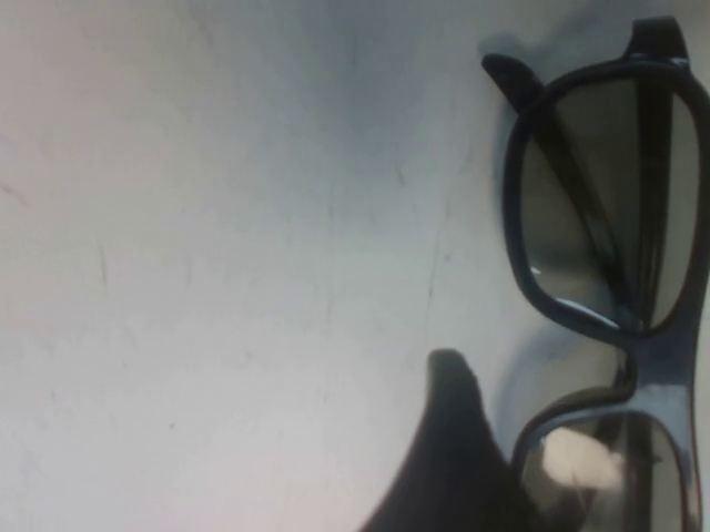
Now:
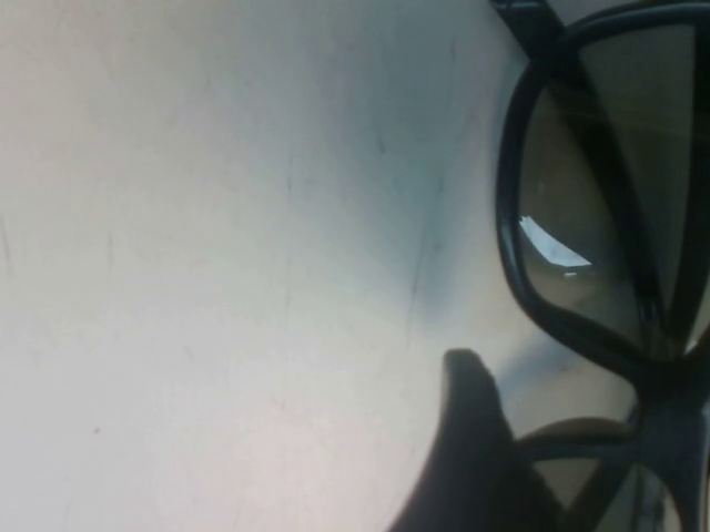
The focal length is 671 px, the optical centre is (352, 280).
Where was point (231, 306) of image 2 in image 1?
[282, 314]
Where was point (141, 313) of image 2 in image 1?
[210, 323]
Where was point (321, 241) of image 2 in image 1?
[354, 257]
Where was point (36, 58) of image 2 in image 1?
[129, 121]
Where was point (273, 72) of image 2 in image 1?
[315, 126]
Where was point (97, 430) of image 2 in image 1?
[171, 426]
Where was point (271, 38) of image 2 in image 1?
[313, 100]
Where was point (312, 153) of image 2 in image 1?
[346, 187]
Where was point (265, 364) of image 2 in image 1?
[311, 362]
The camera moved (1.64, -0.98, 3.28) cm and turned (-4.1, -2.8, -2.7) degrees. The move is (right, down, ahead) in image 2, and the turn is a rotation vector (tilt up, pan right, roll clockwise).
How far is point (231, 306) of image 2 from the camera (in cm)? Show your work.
Match in image 1: (282, 314)
Lens distortion: small
With the camera's turn undone = (282, 314) rotated by (4.1, 2.8, 2.7) degrees = (315, 263)
Parallax in x = 315 − 231 = 84 px
Pixels from centre = 315 − 352 = -37 px
Depth = (focal length × move right − pixels from centre × move ahead) ÷ parallax = (671 × 1.64 − (-37) × 3.28) ÷ 84 = (1100.44 − (-121.36)) ÷ 84 = 1221.8 ÷ 84 = 14.5 cm
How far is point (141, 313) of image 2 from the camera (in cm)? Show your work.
Match in image 1: (210, 323)
Lens distortion: small
With the camera's turn undone = (210, 323) rotated by (4.1, 2.8, 2.7) degrees = (243, 269)
Parallax in x = 243 − 141 = 102 px
Pixels from centre = 243 − 352 = -109 px
Depth = (focal length × move right − pixels from centre × move ahead) ÷ parallax = (671 × 1.64 − (-109) × 3.28) ÷ 102 = (1100.44 − (-357.52)) ÷ 102 = 1457.96 ÷ 102 = 14.3 cm
